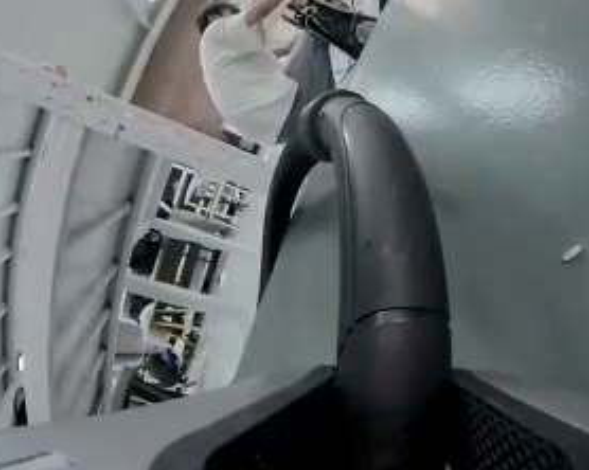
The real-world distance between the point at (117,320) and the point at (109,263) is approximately 0.224 m.
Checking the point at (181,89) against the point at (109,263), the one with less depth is the point at (109,263).
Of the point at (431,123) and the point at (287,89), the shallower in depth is the point at (431,123).
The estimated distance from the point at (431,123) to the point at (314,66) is 1.311 m.
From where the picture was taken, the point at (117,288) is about 1.074 m away.
